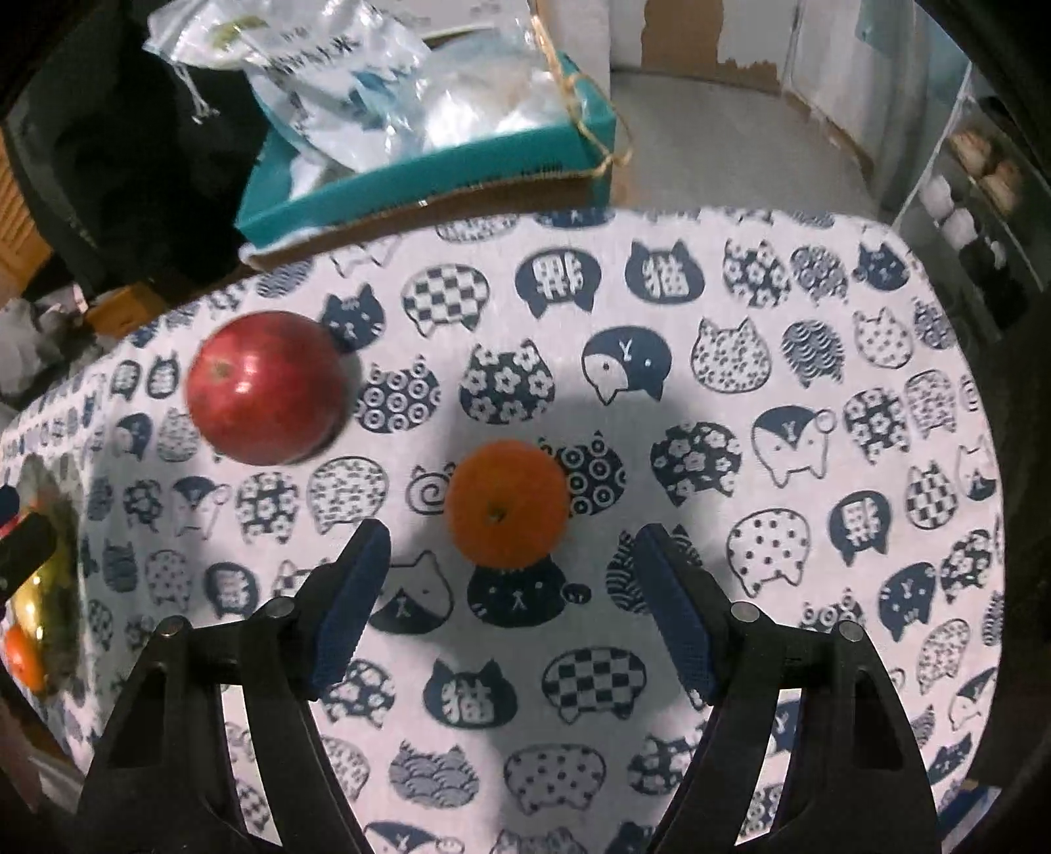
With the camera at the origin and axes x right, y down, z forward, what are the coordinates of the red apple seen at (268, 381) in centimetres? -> -9.0, -1.6, 13.2
